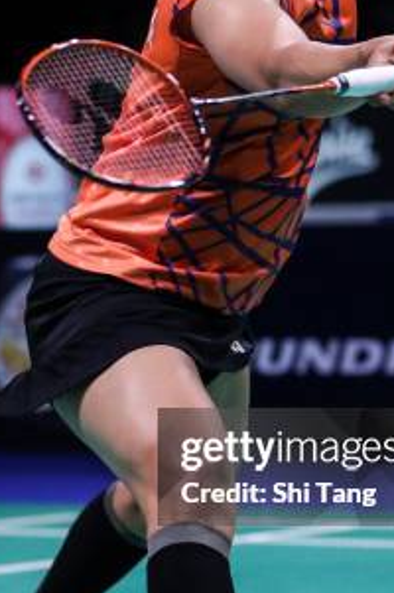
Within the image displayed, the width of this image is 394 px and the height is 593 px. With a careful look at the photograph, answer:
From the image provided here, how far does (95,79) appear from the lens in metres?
7.45

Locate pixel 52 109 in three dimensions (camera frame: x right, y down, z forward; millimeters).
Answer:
(-238, -308, 7275)

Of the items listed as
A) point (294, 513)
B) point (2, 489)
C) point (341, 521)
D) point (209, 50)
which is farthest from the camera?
point (2, 489)

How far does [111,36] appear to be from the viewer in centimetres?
2225

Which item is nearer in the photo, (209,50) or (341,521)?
(209,50)

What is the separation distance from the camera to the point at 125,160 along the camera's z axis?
7.22 meters

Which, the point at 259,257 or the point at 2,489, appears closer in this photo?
the point at 259,257

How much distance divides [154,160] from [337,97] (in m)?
0.74

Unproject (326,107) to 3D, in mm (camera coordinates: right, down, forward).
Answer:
(190, -279, 6520)

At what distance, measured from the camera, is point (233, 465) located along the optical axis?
7.04 meters

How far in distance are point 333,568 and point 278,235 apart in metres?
4.70

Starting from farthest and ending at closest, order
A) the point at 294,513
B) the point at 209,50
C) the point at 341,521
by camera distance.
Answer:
the point at 341,521
the point at 294,513
the point at 209,50

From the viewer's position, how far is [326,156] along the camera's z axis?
21.7 meters

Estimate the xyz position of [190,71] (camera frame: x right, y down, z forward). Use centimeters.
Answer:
(-1, -36, 711)

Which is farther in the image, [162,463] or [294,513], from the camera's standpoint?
[294,513]

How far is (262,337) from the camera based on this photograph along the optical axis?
55.3 feet

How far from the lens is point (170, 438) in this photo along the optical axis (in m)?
6.76

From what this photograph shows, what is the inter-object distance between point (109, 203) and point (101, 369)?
46 cm

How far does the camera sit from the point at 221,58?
21.7 ft

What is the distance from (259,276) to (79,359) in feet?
1.39

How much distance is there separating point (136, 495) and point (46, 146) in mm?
578

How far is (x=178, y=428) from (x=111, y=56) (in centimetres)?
83

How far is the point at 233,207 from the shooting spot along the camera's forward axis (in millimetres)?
7269
